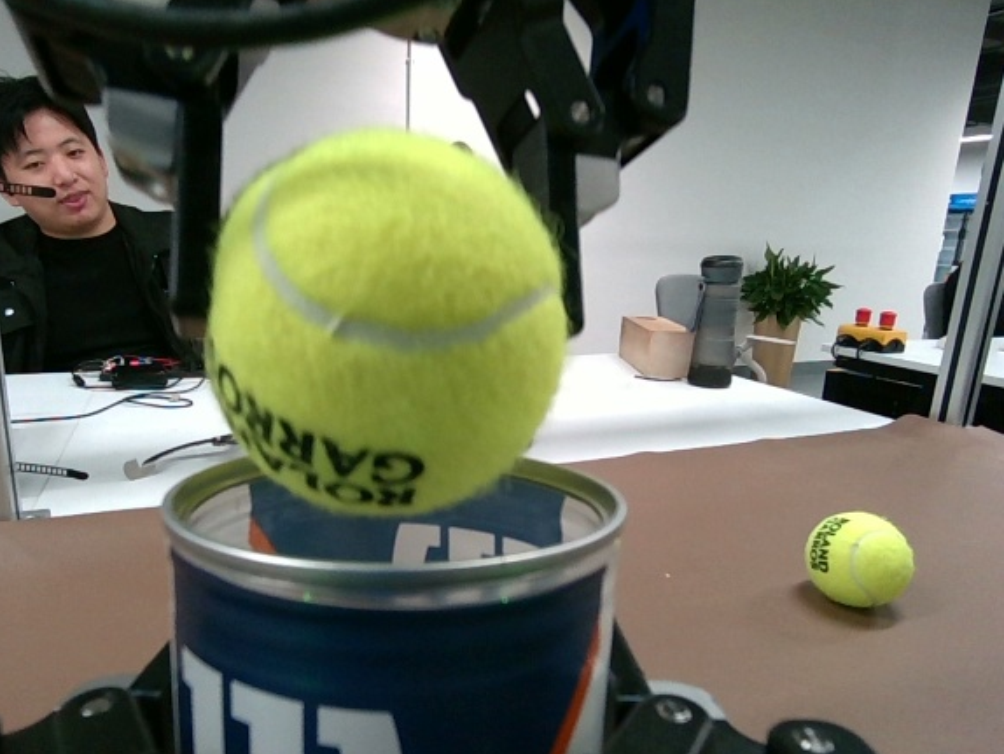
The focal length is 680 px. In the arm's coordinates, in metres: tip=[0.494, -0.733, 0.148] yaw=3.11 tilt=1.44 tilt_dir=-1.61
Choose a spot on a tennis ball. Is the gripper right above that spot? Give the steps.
Tennis ball: pixel (389, 319)
Going straight down, the gripper lands: below the image
Gap right in the image ≈ -0.001 m
Gap up in the image ≈ -0.058 m (measured parallel to the ground, though from here the point appears above the landing spot)
Image right, in the arm's axes = (cos(yaw), sin(yaw)) = (cos(3.11), sin(3.11)) = (-1.000, 0.032)
Image up, in the arm's axes = (-sin(yaw), cos(yaw)) = (-0.032, -1.000)
Move = gap right × image right + gap up × image up = -0.001 × (-1.000, 0.032) + (-0.058) × (-0.032, -1.000) = (0.003, 0.058) m
Goal = tip + move = (0.494, -0.733) + (0.003, 0.058) = (0.497, -0.675) m
Length of the move = √(0.003² + 0.058²) = 0.058 m
Lined up (within 0.02 m)? 0.058 ≥ 0.02, so no
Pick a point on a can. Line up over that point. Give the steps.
Can: pixel (392, 681)
Going straight down, the gripper lands: below the image
Gap right in the image ≈ 0.001 m
Gap up in the image ≈ -0.067 m (measured parallel to the ground, though from here the point appears above the landing spot)
Image right, in the arm's axes = (cos(yaw), sin(yaw)) = (cos(3.11), sin(3.11)) = (-1.000, 0.032)
Image up, in the arm's axes = (-sin(yaw), cos(yaw)) = (-0.032, -1.000)
Move = gap right × image right + gap up × image up = 0.001 × (-1.000, 0.032) + (-0.067) × (-0.032, -1.000) = (0.001, 0.067) m
Goal = tip + move = (0.494, -0.733) + (0.001, 0.067) = (0.495, -0.666) m
Length of the move = √(0.001² + 0.067²) = 0.067 m
Lined up to begin with (within 0.02 m)? 0.067 ≥ 0.02, so no
